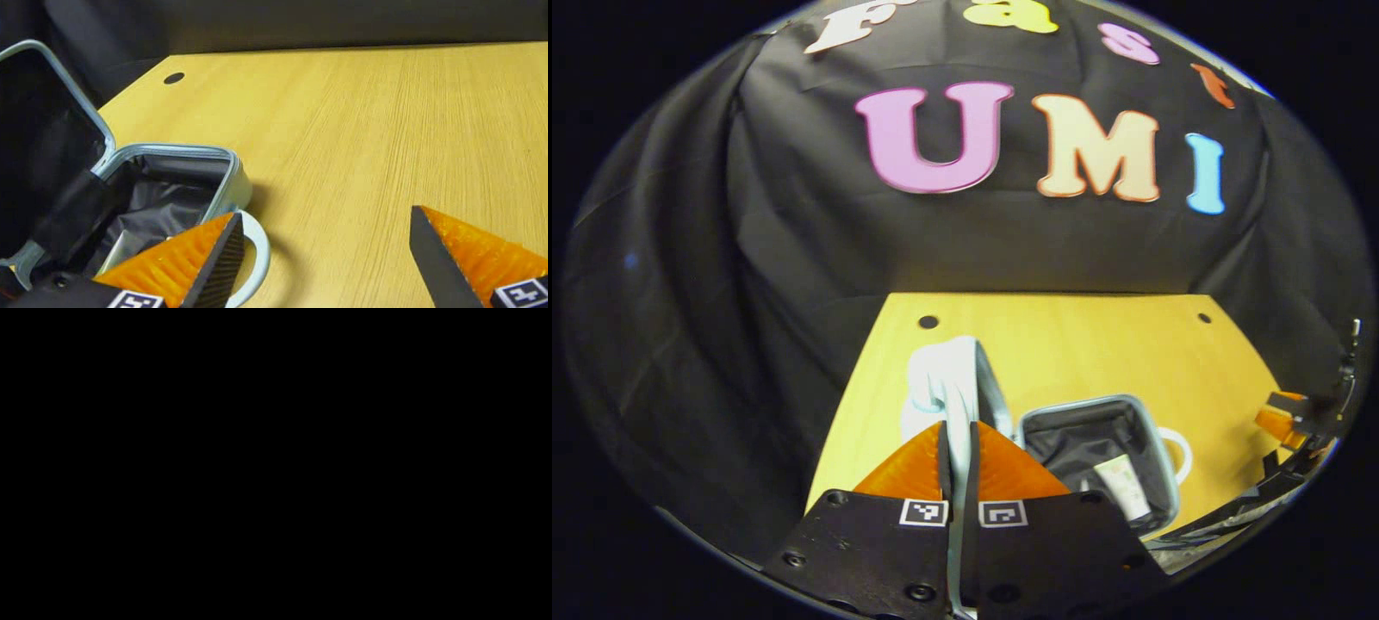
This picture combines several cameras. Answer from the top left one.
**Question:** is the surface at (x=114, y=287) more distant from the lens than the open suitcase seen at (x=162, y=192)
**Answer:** no

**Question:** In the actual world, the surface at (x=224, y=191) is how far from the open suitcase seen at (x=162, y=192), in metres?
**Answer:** Close to 0.177 metres.

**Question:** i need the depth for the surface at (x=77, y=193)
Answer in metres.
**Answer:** Approximately 0.437 metres.

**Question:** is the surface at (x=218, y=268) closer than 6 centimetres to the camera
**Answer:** no

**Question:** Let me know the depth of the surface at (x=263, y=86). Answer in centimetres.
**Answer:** Estimated at 65.2 centimetres.

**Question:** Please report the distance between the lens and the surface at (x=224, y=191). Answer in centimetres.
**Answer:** Its depth is about 35.8 centimetres.

